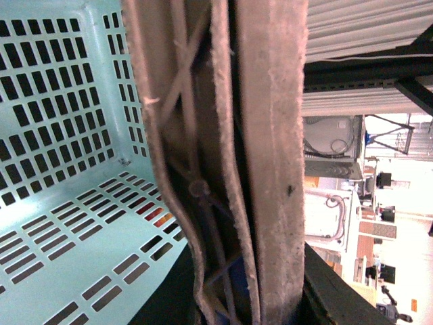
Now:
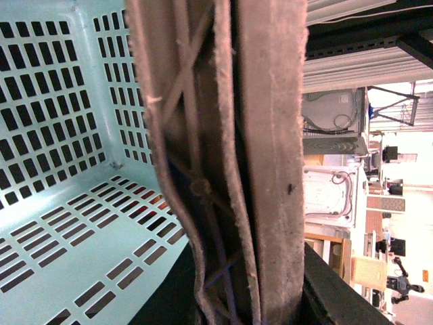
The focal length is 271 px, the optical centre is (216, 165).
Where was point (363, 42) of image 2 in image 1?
[363, 82]
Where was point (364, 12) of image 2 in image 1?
[365, 54]
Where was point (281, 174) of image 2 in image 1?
moved
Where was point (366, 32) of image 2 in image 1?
[366, 72]
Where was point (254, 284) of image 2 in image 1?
moved
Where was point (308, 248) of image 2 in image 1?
on the gripper
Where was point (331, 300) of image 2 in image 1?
on the gripper
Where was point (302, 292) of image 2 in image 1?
on the gripper
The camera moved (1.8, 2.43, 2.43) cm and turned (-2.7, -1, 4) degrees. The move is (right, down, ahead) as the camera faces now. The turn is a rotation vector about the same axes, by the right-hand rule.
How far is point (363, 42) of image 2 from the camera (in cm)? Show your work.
In image 1: (363, 82)
Lens distortion: small
With the camera's turn undone = (363, 82) rotated by (2.7, 1, -4) degrees = (365, 56)
Shift in y = 56 − 42 = 14 px
Pixels from centre = 56 − 165 = -109 px
Depth = (focal length × move down − pixels from centre × move ahead) / shift = (271 × 2.43 − (-109) × 2.43) / 14 = (658.53 − (-264.87)) / 14 = 923.4 / 14 = 66.0 cm
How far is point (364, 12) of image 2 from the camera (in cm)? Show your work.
In image 1: (365, 54)
Lens distortion: small
With the camera's turn undone = (365, 54) rotated by (2.7, 1, -4) degrees = (366, 27)
Shift in y = 27 − 12 = 15 px
Pixels from centre = 27 − 165 = -138 px
Depth = (focal length × move down − pixels from centre × move ahead) / shift = (271 × 2.43 − (-138) × 2.43) / 15 = (658.53 − (-335.34)) / 15 = 993.87 / 15 = 66.3 cm
